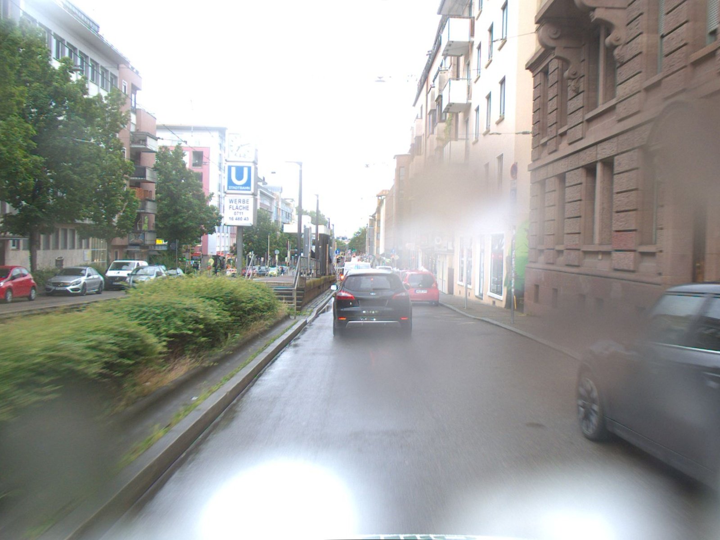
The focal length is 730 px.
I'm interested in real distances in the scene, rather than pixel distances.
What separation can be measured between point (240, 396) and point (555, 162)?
49.3 feet

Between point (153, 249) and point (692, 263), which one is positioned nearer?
point (692, 263)

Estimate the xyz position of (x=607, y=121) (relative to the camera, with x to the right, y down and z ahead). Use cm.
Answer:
(584, -334, 1694)

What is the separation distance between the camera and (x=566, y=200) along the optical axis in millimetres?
20620

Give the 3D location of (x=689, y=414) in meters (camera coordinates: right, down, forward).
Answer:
(2.16, 0.90, 4.72)

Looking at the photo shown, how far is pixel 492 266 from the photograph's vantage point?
31.4m

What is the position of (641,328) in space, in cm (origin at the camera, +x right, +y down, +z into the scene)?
(222, 44, 567)

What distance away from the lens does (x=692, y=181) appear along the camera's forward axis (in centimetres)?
1292

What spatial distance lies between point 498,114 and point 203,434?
1030 inches

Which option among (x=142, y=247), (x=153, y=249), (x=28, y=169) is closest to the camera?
(x=28, y=169)

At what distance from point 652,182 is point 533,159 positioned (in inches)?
363

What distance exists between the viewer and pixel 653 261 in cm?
1449

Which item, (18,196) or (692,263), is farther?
(18,196)

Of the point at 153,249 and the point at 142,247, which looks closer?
the point at 142,247

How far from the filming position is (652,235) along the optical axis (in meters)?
14.9

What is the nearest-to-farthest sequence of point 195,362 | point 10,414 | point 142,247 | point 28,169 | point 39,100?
point 10,414 → point 195,362 → point 28,169 → point 39,100 → point 142,247

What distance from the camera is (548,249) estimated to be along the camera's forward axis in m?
21.7

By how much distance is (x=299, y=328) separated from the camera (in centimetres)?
1713

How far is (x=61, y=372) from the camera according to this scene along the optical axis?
5.17m

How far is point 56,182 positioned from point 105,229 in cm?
863

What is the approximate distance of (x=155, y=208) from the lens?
69.1 m

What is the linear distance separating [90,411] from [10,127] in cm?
2579

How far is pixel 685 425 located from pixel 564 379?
5401 millimetres
